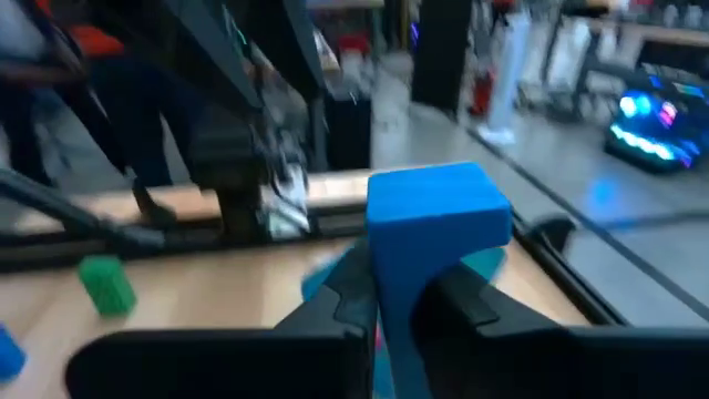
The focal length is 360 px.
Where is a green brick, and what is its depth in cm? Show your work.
Pixel: (102, 275)
Edge pixels: (94, 256), (120, 315)
Size in the image = √((120 - 94)² + (315 - 256)²) = 64 px
Actual size ≈ 6.9 cm
Depth = focal length × actual size / size in the image = 360 × 6.9 / 64 = 38.8 cm
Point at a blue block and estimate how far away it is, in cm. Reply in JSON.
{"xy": [439, 214], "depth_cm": 7.5}
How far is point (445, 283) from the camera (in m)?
0.07
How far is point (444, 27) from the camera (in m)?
3.24
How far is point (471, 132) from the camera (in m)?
3.33
